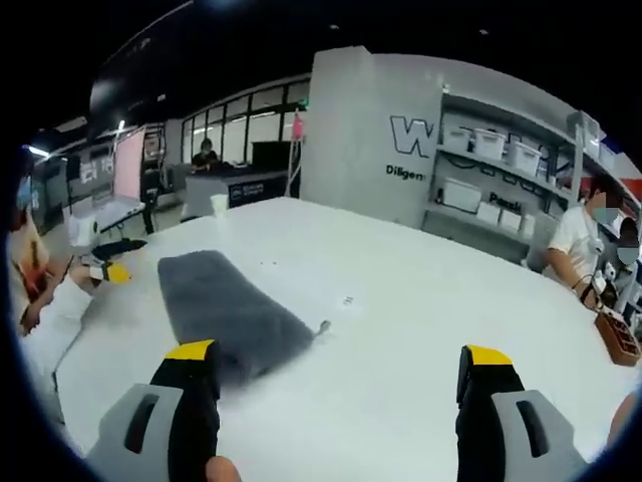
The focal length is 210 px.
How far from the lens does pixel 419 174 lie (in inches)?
89.60

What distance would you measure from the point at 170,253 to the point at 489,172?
280.1cm

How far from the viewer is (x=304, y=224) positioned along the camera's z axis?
792mm

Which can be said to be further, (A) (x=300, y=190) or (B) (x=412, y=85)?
(A) (x=300, y=190)

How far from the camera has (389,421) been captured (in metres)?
0.19

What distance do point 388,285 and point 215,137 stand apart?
599.2 centimetres

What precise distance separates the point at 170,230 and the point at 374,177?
2.41 m

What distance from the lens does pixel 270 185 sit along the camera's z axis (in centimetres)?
259.2

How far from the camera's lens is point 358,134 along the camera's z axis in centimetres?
240.4

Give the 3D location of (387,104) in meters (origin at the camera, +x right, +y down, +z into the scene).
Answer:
(0.696, -1.829, 2.119)

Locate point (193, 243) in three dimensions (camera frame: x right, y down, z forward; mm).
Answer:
(-426, -26, 553)

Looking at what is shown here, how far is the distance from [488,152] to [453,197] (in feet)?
2.02

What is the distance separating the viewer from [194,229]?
65.1 centimetres

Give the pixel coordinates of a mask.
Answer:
[606, 215]

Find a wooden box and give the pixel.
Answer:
[622,341]

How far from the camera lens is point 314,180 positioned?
111.81 inches

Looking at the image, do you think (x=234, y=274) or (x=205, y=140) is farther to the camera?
(x=205, y=140)

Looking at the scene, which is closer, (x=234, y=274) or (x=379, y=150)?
(x=234, y=274)

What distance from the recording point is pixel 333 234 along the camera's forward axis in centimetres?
73.1
